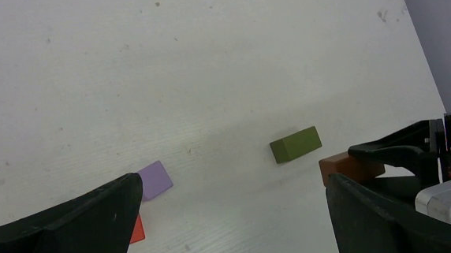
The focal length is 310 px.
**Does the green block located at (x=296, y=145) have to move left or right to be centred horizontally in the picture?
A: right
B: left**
B

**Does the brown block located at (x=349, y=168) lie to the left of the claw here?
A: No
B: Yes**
A

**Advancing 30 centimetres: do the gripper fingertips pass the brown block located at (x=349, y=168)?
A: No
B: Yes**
B

